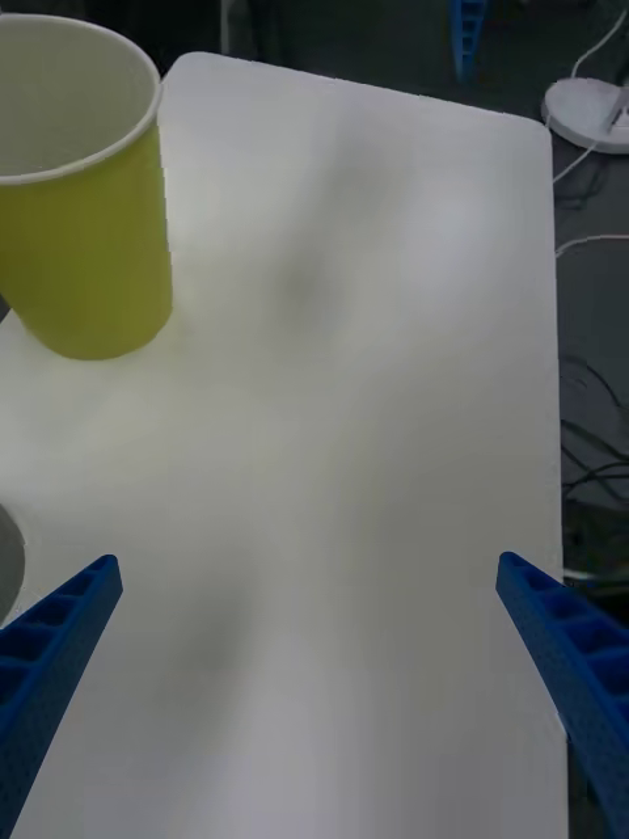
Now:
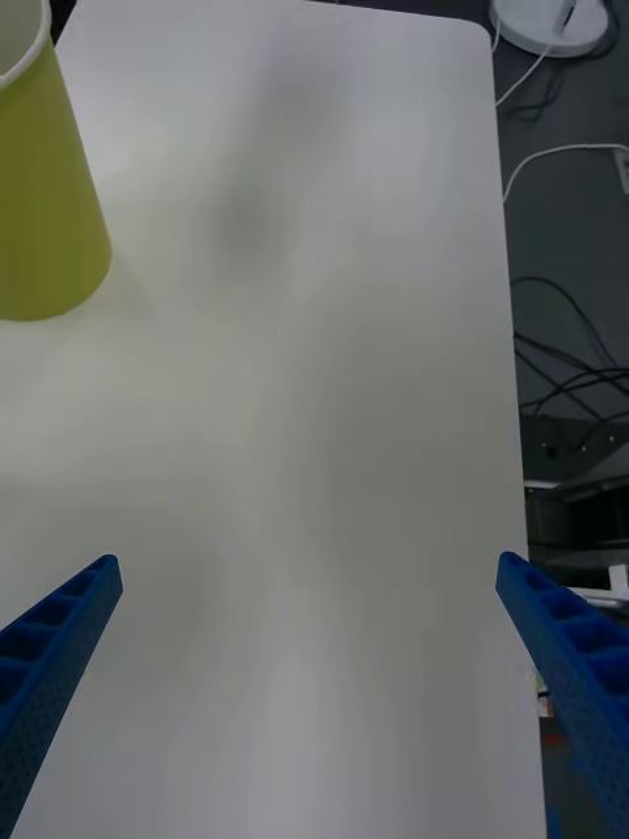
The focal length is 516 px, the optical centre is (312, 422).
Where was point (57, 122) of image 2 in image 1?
[148, 187]
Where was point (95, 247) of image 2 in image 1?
[160, 299]
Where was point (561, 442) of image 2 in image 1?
[590, 530]
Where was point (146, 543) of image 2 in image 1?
[175, 600]
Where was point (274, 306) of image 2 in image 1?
[325, 372]
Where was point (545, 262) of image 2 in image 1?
[582, 345]
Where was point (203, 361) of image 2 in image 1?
[251, 419]
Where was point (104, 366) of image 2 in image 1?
[153, 414]
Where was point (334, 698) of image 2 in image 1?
[353, 794]
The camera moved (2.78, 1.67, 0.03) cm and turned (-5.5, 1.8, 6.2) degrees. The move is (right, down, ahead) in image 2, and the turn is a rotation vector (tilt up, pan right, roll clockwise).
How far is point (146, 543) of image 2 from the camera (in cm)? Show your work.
Match in image 1: (175, 600)
Lens distortion: small
Corrected for the turn = (175, 600) rotated by (5.5, -1.8, -6.2) degrees = (179, 562)
Shift in x = 179 - 146 = 33 px
Pixels from centre = 179 - 312 = -133 px
Depth = (focal length × move right - pixels from centre × move ahead) / shift = (516 × 2.78 - (-133) × 0.03) / 33 = (1434.48 - (-3.99)) / 33 = 1438.47 / 33 = 43.6 cm
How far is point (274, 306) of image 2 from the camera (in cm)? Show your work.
Match in image 1: (325, 372)
Lens distortion: small
Corrected for the turn = (325, 372) rotated by (5.5, -1.8, -6.2) degrees = (301, 321)
Shift in x = 301 - 274 = 27 px
Pixels from centre = 301 - 312 = -11 px
Depth = (focal length × move right - pixels from centre × move ahead) / shift = (516 × 2.78 - (-11) × 0.03) / 27 = (1434.48 - (-0.33)) / 27 = 1434.81 / 27 = 53.1 cm
